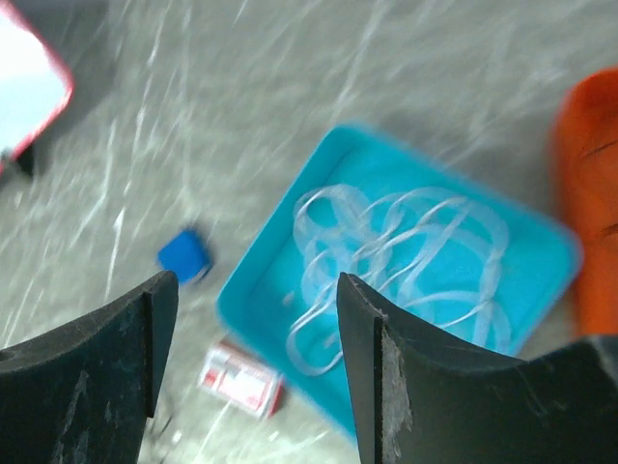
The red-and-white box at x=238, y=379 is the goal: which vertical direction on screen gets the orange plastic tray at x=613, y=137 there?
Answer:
down
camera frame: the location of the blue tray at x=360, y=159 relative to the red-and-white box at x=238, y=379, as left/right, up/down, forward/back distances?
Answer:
right by 0.104 m, up by 0.186 m, forward by 0.006 m
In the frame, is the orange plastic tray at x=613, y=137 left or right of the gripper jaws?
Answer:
right
